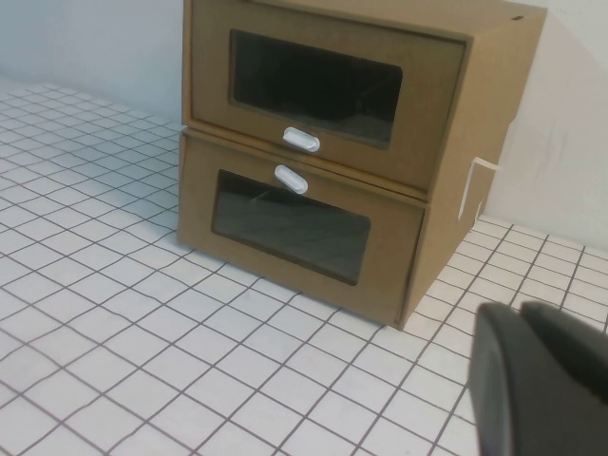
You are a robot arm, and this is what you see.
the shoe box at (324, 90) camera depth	505 mm
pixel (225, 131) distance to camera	570 mm
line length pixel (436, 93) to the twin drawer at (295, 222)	186 mm
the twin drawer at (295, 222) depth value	566 mm
